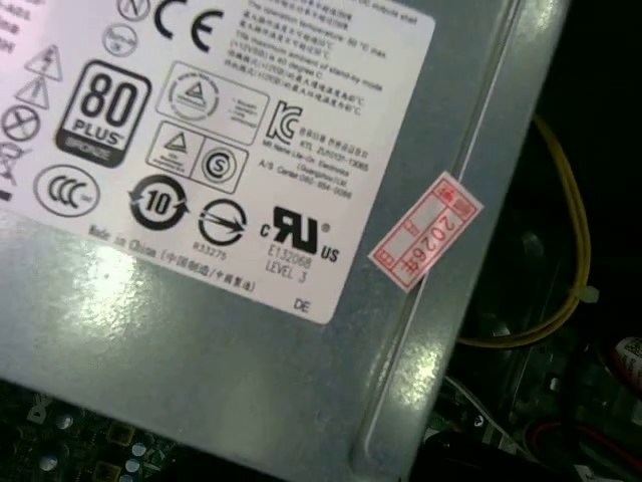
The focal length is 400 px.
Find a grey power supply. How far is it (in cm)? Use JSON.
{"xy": [302, 351], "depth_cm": 4.9}
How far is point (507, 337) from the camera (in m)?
0.147
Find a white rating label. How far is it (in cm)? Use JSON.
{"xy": [202, 151], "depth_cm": 5.0}
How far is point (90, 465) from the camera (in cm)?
18.0
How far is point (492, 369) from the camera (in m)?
0.206
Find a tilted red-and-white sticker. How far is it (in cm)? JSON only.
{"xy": [426, 242], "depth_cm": 5.1}
